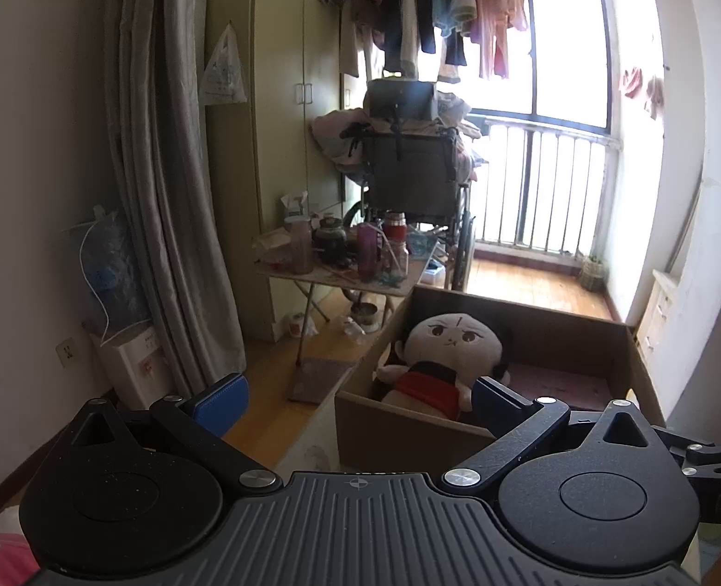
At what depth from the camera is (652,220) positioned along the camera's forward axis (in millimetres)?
1163

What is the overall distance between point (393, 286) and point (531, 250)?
4.987ft

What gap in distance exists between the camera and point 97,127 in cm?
80.7

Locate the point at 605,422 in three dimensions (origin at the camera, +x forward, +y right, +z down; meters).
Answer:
(0.071, 0.066, 0.035)

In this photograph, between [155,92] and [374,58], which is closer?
[155,92]

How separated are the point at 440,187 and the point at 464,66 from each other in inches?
29.34

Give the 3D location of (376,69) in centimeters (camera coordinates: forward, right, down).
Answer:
(157.8, 8.4, -119.5)

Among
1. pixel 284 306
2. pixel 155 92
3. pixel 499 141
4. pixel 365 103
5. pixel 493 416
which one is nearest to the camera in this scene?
pixel 493 416

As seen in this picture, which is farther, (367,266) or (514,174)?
(514,174)

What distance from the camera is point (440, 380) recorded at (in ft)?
1.292

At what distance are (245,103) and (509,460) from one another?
130.0cm

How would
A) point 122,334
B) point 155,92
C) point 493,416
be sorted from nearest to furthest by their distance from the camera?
point 493,416 → point 155,92 → point 122,334

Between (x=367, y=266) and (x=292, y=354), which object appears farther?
(x=292, y=354)

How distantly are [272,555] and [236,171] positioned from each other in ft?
4.408

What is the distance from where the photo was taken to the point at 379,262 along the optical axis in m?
1.049

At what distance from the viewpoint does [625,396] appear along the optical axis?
366mm

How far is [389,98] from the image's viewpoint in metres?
1.121

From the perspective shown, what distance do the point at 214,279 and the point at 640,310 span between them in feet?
6.314

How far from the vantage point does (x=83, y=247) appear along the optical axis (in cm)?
77.5

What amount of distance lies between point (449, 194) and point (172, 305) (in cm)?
116.7

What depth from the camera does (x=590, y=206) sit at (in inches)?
72.15

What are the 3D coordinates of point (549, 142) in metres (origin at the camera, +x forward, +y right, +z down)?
(1.796, 1.184, -0.948)

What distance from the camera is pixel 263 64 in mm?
1035
